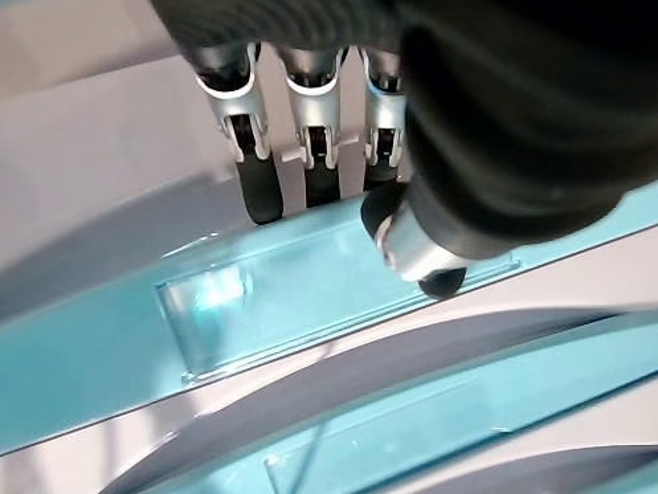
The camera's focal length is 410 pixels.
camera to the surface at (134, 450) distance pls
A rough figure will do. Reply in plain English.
Close to 15 cm.
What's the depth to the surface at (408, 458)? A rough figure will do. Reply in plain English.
Looks like 14 cm.
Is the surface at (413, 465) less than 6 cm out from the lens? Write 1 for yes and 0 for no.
0
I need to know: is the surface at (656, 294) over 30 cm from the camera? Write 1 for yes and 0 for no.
0
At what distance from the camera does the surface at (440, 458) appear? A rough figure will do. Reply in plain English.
The camera is 14 cm from the surface at (440, 458).
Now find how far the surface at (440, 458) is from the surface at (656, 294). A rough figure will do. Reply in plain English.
Estimated: 13 cm.
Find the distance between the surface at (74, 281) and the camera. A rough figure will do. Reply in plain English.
Looks like 17 cm.
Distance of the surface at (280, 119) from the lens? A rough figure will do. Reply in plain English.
It's roughly 19 cm from the lens.
